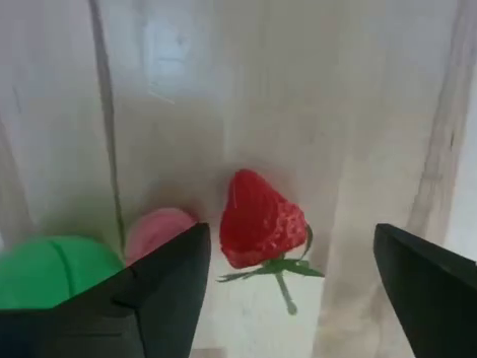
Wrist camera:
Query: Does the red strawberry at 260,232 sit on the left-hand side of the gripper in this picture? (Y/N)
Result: Y.
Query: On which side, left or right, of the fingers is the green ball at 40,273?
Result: Hmm, left.
